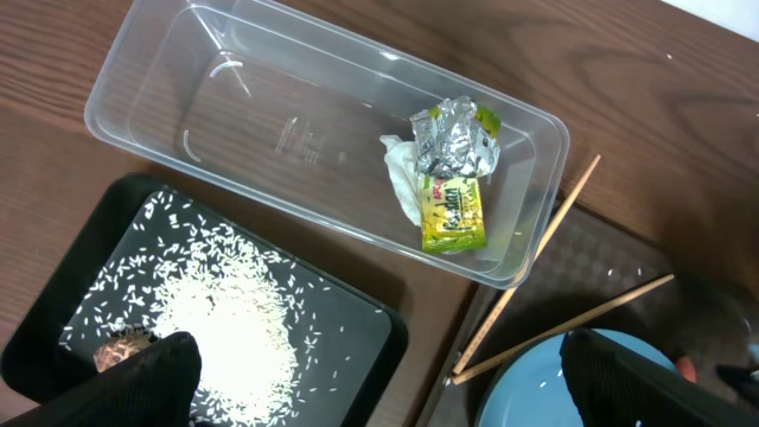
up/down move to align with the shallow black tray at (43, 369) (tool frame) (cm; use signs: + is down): 18
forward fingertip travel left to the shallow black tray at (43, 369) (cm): 15
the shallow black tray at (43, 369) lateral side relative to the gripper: left
